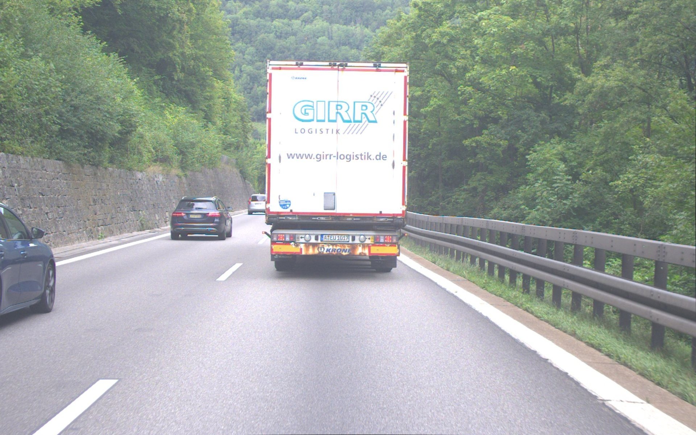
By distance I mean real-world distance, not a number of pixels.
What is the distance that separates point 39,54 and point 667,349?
86.1 feet

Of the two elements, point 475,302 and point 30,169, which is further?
point 30,169

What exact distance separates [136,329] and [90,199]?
2373 centimetres

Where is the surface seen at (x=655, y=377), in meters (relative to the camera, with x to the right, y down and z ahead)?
(2.69, 1.42, 10.80)

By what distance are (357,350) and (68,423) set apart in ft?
15.3

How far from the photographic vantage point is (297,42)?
70.8ft

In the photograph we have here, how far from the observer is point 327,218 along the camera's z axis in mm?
21743

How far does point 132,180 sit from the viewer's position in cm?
4619

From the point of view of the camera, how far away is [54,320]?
48.9 ft

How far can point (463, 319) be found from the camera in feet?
51.8

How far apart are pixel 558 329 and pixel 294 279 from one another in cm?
816

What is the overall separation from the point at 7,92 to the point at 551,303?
52.5 feet

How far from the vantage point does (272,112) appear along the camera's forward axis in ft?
71.3

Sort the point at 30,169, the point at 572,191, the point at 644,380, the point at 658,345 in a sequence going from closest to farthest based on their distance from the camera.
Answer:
the point at 644,380 → the point at 658,345 → the point at 30,169 → the point at 572,191

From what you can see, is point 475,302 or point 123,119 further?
point 123,119

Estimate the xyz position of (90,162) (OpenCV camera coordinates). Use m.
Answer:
(-7.95, -1.55, 38.71)

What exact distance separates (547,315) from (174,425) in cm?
871

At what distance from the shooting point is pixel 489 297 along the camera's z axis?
19569 millimetres

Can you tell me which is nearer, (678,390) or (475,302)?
(678,390)

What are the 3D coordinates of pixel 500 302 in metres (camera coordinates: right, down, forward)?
(2.33, 1.34, 18.70)

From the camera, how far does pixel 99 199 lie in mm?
38523

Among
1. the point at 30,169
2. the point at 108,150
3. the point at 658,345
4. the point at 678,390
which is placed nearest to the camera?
the point at 678,390

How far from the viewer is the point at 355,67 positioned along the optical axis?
2166cm
